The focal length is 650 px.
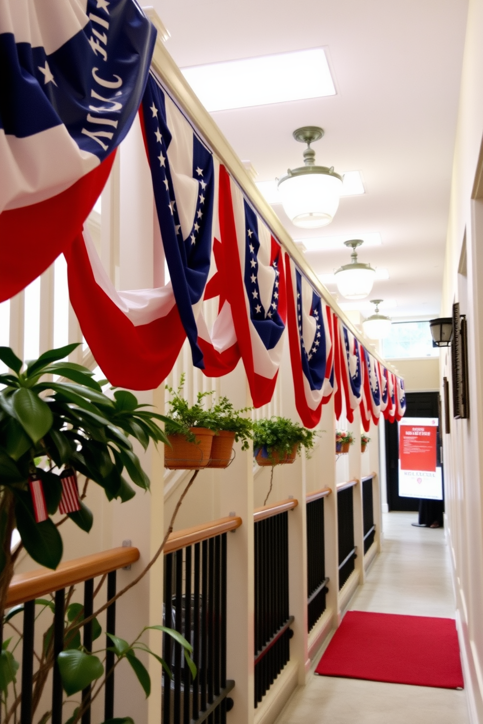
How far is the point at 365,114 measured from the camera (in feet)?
13.5

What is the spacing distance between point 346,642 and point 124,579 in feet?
11.6

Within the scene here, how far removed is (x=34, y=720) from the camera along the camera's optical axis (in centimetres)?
278

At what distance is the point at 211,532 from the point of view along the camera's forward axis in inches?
101

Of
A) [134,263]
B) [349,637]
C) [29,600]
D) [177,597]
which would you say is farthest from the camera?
[349,637]

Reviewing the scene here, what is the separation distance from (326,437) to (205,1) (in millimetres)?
3427

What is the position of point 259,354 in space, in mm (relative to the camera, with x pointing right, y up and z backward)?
(69, 27, -2523)

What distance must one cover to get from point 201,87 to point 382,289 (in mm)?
5434

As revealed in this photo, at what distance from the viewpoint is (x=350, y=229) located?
626 cm

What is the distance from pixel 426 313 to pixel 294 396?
24.8 feet

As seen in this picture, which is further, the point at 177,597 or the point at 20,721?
the point at 177,597

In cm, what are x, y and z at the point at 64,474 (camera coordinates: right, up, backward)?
(-31, -19, -113)

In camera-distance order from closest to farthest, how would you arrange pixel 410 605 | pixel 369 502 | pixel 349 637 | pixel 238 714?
pixel 238 714, pixel 349 637, pixel 410 605, pixel 369 502

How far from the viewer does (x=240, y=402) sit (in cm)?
301

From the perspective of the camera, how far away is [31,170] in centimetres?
104

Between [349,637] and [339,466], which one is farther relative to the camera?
[339,466]

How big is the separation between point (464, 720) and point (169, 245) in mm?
3191

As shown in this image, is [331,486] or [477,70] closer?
[477,70]

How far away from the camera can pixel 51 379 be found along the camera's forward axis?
2.79 meters

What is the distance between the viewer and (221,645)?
279cm

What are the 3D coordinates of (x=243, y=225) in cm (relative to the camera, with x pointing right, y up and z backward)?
(1, 52, -249)

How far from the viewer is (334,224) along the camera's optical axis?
614cm

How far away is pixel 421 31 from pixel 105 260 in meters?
2.07
